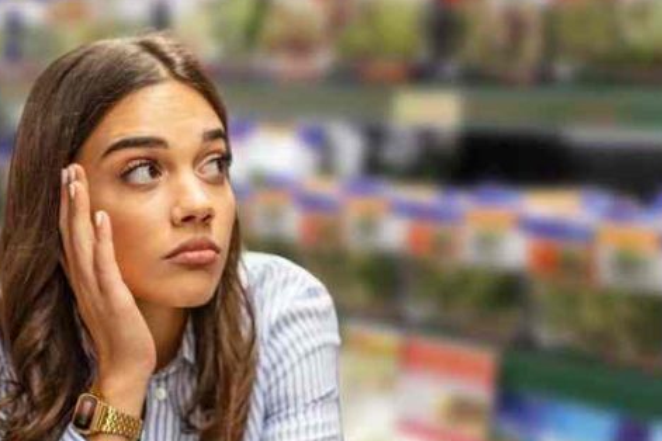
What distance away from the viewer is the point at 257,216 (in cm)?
235

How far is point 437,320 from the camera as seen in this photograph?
206cm

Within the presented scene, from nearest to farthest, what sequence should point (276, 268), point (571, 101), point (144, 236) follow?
point (144, 236)
point (276, 268)
point (571, 101)

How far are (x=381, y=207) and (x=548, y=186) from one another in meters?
0.49

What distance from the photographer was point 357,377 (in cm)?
215

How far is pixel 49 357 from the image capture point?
49 cm

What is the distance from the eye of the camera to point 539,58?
1945mm

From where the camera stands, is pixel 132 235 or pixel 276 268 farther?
pixel 276 268

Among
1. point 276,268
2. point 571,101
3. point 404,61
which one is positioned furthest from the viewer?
point 404,61

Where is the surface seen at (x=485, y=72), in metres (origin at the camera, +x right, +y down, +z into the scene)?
(0.22, -0.21, 2.01)

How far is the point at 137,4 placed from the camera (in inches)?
110

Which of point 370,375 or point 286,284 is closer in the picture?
point 286,284

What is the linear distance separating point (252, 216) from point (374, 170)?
0.31 metres

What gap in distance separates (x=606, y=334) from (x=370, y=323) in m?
0.46

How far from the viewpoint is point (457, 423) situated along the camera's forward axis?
2102 mm

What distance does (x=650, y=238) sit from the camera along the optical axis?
68.1 inches

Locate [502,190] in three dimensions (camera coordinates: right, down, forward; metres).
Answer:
(0.27, -0.05, 2.22)

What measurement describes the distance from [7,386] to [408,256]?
1620 mm

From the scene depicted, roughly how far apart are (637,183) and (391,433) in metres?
0.64

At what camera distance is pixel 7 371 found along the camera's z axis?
0.49 meters

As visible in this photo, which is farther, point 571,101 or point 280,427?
point 571,101

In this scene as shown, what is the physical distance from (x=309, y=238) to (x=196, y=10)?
1.65 ft

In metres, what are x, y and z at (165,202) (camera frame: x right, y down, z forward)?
(-0.05, -0.01, 0.46)
